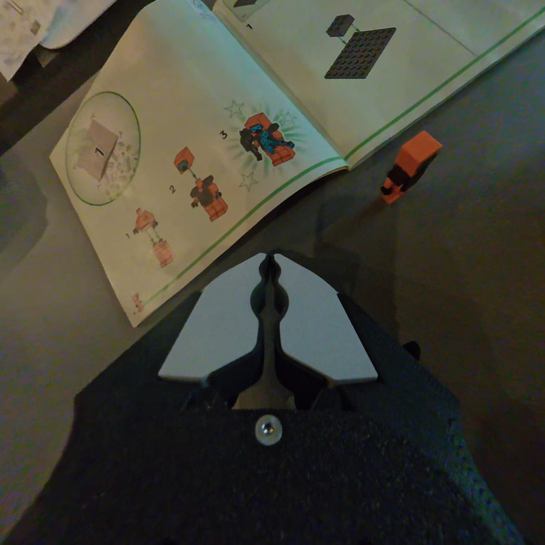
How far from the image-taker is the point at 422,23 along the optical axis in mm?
151

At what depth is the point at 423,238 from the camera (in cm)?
14.0

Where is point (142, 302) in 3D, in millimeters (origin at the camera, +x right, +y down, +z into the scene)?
(-93, 21, 164)

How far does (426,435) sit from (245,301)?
6.5 centimetres

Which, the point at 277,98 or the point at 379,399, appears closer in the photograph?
the point at 379,399

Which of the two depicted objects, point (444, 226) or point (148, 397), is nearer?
point (148, 397)

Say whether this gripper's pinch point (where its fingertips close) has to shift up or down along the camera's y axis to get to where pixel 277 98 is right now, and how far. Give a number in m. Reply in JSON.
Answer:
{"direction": "up", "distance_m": 0.104}

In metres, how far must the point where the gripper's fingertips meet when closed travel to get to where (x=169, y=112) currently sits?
0.121

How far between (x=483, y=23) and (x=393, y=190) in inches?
5.03

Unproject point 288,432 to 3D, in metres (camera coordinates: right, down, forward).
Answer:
(0.003, 0.034, 0.049)

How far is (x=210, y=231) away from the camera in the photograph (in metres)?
0.147

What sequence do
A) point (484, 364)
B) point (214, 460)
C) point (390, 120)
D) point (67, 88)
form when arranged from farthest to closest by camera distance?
1. point (67, 88)
2. point (390, 120)
3. point (484, 364)
4. point (214, 460)

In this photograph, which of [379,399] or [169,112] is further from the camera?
[169,112]

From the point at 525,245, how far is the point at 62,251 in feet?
1.052

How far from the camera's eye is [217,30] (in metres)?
0.160

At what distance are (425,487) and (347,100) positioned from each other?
19.2cm

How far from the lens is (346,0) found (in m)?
0.163

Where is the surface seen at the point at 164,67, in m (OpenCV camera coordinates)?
(-0.073, -0.138, 0.155)

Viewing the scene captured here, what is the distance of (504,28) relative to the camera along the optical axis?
0.465ft

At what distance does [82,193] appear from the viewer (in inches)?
7.25

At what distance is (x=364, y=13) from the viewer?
16.0 cm

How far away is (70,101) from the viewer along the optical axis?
20.5 cm

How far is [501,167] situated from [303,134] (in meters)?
0.119

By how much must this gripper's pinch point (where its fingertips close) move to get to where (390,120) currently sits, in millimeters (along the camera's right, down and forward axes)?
(77, -89, 3)

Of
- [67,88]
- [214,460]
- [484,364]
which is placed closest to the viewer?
[214,460]

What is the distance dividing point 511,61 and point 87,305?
333 mm

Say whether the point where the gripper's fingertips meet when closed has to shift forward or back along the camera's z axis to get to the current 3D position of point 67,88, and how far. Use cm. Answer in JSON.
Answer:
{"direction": "forward", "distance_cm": 6.4}
